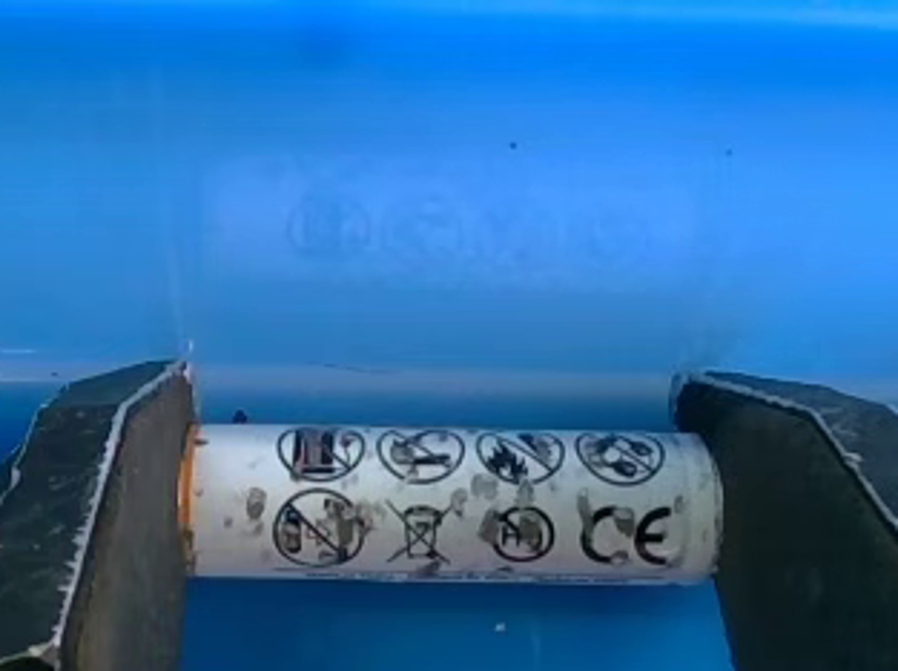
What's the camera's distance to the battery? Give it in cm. 9.4
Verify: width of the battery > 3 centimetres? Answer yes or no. No.
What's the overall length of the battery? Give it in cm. 4.4
